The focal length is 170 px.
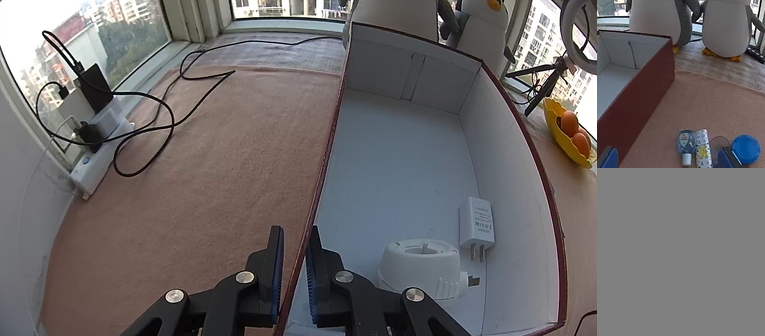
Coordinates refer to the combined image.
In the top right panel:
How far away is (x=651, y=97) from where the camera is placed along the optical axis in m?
0.272

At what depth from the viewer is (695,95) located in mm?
324

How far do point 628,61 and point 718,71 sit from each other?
0.212m

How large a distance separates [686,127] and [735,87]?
0.465 ft

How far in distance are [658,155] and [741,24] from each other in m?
0.318

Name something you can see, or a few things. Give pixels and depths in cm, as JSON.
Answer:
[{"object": "lighter", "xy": [703, 153], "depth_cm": 22.7}, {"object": "blue lid", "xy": [746, 148], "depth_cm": 22.9}, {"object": "small bottle", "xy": [685, 143], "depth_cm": 23.6}]

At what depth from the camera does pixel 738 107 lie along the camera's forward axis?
0.997ft

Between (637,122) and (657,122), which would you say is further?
(657,122)

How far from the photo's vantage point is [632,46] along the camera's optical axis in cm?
33.9

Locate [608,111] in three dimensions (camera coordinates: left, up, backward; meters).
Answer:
(0.083, -0.030, -0.175)

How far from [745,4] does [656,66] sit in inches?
9.54

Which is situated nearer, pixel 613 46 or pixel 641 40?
pixel 641 40

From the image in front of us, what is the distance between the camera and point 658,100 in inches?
11.95

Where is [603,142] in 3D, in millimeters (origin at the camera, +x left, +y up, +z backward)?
(94, -70, -176)

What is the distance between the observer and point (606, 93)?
33.2 cm

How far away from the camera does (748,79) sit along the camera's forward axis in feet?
1.189

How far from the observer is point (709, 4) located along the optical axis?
34.9 cm

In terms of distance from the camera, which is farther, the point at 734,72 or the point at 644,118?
the point at 734,72
